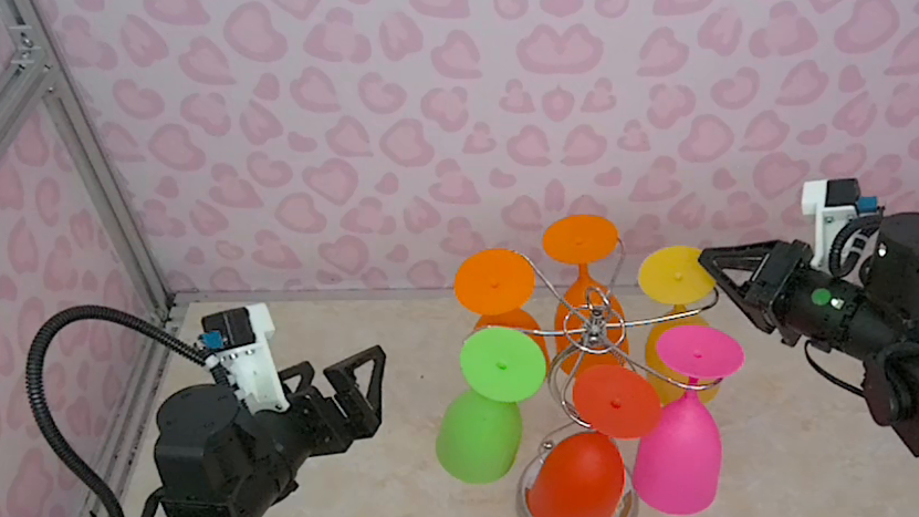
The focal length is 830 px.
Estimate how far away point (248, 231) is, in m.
1.177
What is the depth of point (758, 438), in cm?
107.1
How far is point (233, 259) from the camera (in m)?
1.214
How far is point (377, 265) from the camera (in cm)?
122.2
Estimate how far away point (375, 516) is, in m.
1.000
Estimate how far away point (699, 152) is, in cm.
108.9
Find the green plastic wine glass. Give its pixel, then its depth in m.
(501, 368), 0.712 m
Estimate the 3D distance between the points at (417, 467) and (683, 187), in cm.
52.3
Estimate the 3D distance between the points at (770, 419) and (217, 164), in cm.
80.3
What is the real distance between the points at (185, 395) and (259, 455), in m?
0.081
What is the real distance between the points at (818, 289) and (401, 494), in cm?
55.6
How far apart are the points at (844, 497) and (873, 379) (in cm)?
43.7
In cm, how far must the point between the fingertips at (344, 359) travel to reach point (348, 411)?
9.7
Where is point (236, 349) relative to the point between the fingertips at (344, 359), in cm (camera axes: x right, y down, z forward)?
-6.2, -0.7, -11.8
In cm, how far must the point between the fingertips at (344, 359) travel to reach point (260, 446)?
14.5
